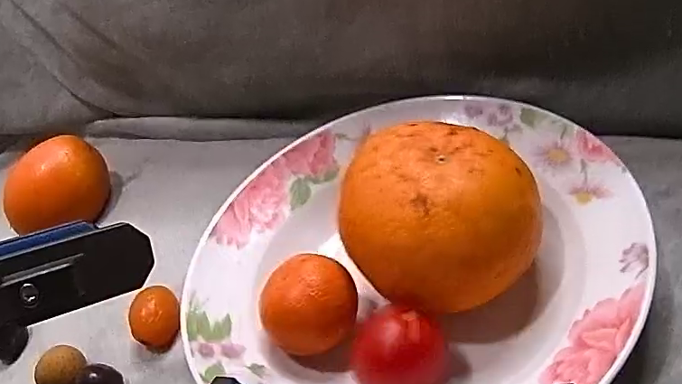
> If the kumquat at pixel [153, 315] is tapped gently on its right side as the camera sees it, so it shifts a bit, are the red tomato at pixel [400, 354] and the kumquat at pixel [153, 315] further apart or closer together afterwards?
further apart
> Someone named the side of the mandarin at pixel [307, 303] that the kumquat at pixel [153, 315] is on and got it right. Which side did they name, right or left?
left
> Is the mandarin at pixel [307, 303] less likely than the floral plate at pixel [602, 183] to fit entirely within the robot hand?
no
